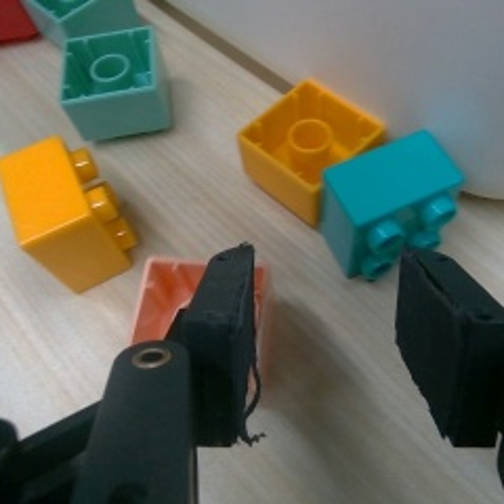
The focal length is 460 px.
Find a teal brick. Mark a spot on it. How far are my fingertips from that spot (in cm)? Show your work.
Where the fingertips would meet: at (322, 277), depth ≈ 11.2 cm
Teal brick: at (116, 87), depth ≈ 15.3 cm
Forward = object depth - fingertip depth = 15.3 - 11.2 = 4.1 cm
Right of the fingertips ≈ -6.6 cm
Down from the fingertips ≈ -6.2 cm
Distance = √(forward² + right² + down²) = √(4.1² + (-6.6)² + (-6.2)²) = 9.9 cm
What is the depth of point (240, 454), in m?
0.115
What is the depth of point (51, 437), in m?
0.061
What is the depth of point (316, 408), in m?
0.120
